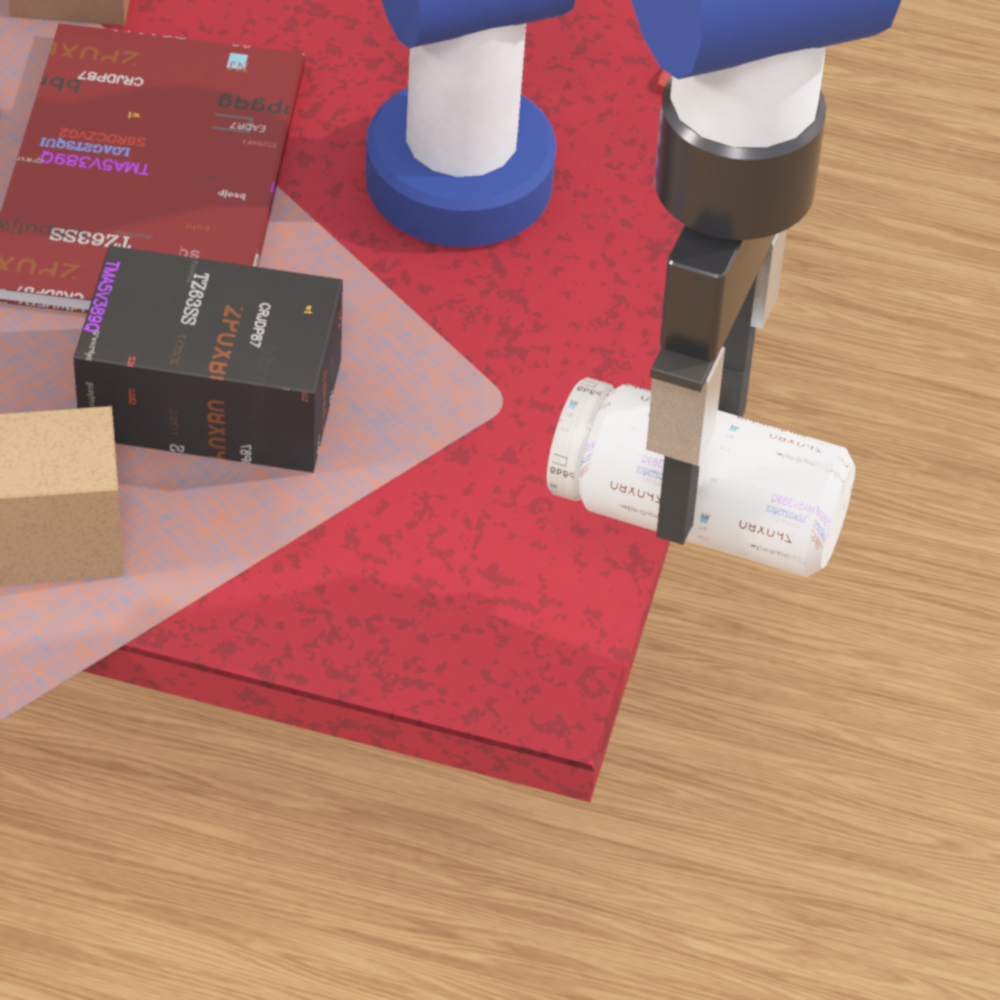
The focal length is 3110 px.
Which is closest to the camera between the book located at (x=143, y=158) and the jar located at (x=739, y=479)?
The jar.
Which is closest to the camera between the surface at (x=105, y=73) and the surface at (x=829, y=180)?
The surface at (x=105, y=73).
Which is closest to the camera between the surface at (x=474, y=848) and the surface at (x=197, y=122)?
The surface at (x=197, y=122).
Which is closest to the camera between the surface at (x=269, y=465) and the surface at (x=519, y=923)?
The surface at (x=269, y=465).
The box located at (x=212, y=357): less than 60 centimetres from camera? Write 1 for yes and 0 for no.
0
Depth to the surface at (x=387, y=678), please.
146 centimetres.
